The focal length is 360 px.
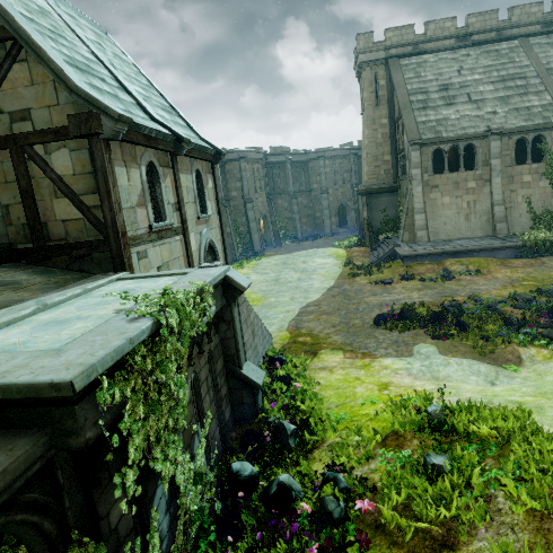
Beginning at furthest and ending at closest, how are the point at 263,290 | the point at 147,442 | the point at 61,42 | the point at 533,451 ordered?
the point at 263,290, the point at 61,42, the point at 533,451, the point at 147,442

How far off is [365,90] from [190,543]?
30.4m

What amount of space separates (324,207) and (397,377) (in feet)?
117

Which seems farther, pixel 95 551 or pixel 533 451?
pixel 533 451

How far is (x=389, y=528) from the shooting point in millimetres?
5210

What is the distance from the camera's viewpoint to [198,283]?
699cm

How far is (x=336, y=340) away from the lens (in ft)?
42.8

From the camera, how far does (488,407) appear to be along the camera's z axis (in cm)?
719

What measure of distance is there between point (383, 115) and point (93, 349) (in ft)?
97.5

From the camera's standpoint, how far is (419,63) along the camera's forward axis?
26.4 meters

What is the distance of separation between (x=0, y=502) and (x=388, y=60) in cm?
3230

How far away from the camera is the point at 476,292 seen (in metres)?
16.2

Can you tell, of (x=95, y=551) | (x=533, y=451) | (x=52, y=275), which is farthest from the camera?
(x=52, y=275)

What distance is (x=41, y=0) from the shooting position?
1120 cm

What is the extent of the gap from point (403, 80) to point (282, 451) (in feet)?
89.3

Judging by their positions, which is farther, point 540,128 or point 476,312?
point 540,128

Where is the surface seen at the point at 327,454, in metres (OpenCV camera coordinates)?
(1.01, 3.46, 7.21)

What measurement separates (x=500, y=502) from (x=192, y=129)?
640 inches

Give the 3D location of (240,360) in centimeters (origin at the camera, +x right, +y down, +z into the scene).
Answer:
(-85, 200, 884)

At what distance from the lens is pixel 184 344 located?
5369 mm

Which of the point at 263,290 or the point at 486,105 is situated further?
the point at 486,105

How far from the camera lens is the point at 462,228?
928 inches

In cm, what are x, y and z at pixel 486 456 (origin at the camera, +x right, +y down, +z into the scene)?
(334, 284, 577)
